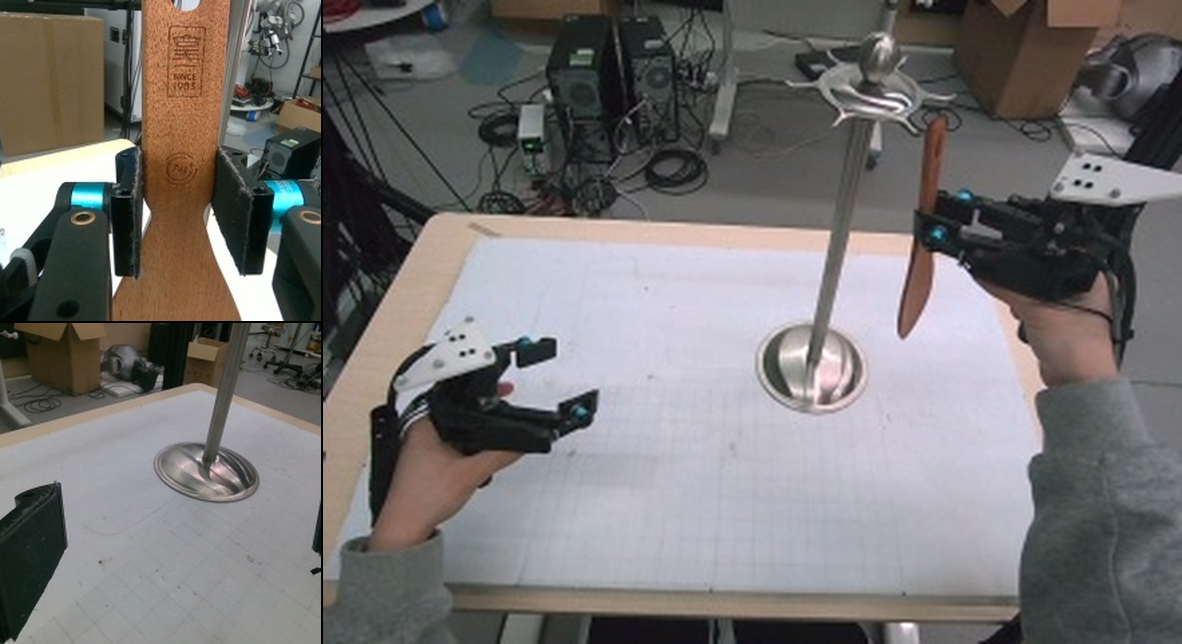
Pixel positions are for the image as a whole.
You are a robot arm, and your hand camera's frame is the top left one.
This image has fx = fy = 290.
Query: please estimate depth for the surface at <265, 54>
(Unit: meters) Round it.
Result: About 2.8 metres.
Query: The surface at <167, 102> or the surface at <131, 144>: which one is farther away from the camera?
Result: It's the surface at <131, 144>.
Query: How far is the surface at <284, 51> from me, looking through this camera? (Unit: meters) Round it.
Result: The camera is 3.1 metres from the surface at <284, 51>.
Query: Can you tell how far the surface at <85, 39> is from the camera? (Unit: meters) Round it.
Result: Around 1.9 metres.
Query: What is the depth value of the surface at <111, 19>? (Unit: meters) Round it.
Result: The surface at <111, 19> sits about 2.3 metres away.
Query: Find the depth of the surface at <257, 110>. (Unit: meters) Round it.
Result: It's about 2.9 metres away.
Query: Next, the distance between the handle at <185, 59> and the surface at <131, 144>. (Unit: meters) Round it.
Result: Straight line: 0.8 metres.
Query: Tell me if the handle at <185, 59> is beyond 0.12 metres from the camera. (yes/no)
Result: No
